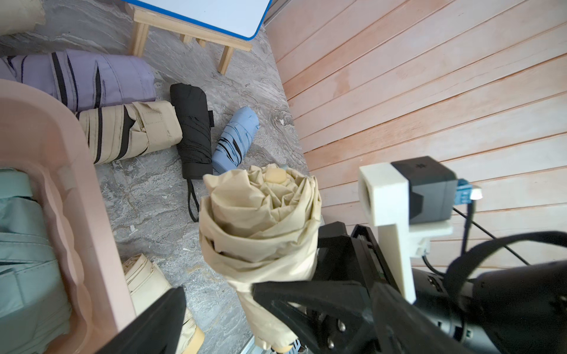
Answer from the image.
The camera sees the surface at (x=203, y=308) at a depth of 31.9 cm.
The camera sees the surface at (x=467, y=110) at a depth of 45.8 cm.
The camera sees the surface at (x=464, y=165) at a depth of 48.9 cm.
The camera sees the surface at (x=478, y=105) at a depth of 44.7 cm.
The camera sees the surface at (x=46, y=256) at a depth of 18.7 cm.
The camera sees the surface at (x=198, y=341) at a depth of 27.8 cm.
